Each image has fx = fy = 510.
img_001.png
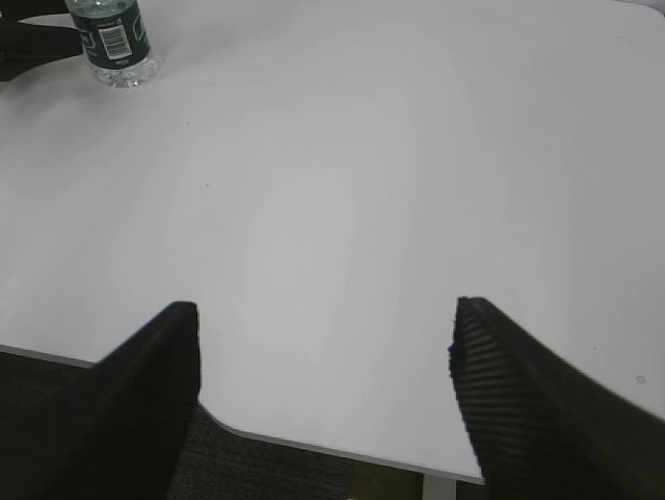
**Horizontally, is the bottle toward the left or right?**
Left.

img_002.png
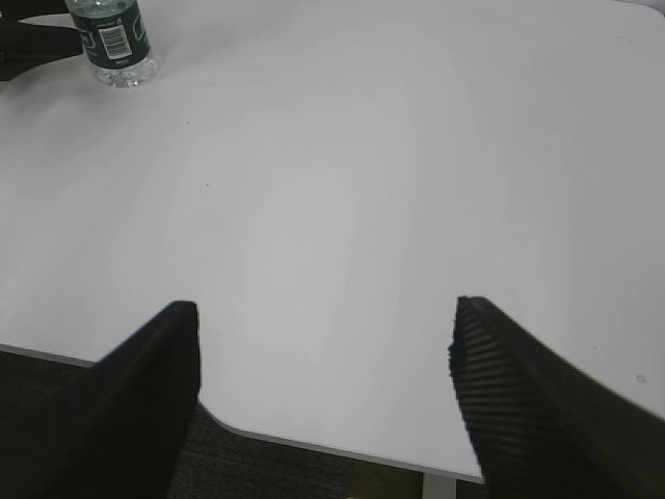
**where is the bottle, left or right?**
Left.

